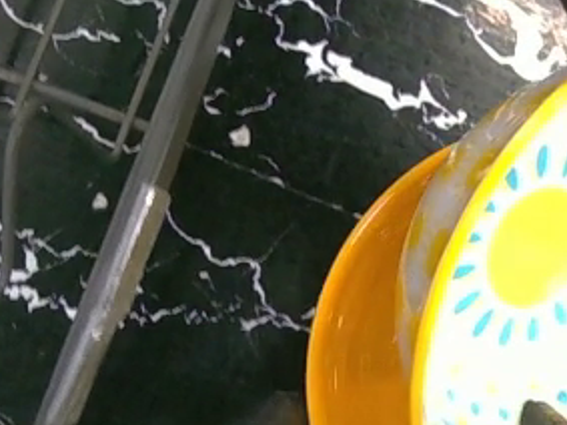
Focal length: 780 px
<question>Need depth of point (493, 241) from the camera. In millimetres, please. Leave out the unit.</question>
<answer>187</answer>
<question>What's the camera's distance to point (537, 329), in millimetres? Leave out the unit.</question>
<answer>191</answer>
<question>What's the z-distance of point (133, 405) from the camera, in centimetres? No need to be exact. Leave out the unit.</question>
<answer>25</answer>
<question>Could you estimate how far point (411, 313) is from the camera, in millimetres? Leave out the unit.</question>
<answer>134</answer>
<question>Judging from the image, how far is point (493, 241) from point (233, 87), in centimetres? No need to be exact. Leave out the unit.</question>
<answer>11</answer>
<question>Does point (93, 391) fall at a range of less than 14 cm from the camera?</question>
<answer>no</answer>
